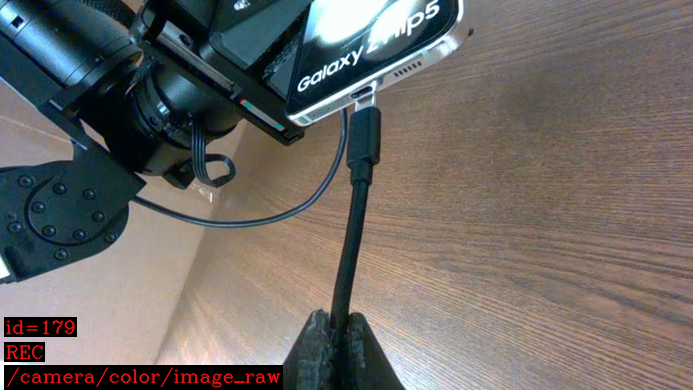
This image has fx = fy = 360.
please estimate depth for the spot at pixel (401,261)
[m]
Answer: ~0.314 metres
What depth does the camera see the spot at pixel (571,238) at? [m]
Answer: ~0.215 metres
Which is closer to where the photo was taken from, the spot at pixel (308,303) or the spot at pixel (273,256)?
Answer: the spot at pixel (308,303)
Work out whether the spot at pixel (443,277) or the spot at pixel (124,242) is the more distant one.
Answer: the spot at pixel (124,242)
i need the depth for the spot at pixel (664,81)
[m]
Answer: ~0.206 metres
